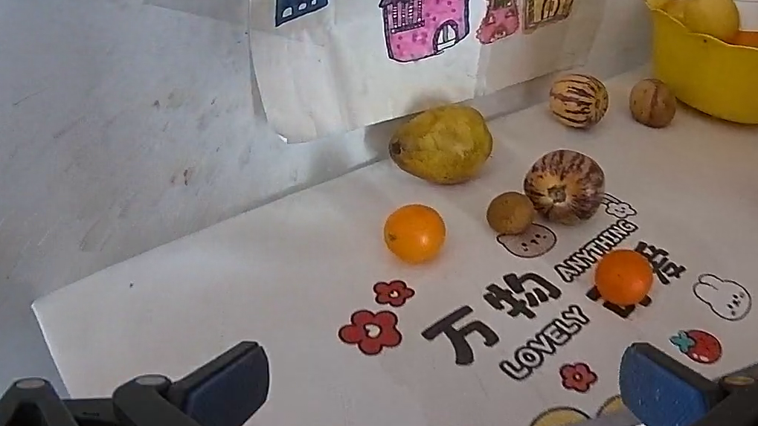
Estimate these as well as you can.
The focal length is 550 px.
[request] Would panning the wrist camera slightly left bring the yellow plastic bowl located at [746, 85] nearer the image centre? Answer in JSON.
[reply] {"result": "no"}
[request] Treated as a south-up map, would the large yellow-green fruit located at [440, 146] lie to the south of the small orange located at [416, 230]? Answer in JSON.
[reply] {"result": "yes"}
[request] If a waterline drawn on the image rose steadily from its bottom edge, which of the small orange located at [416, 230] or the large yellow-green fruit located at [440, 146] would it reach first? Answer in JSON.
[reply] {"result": "the small orange"}
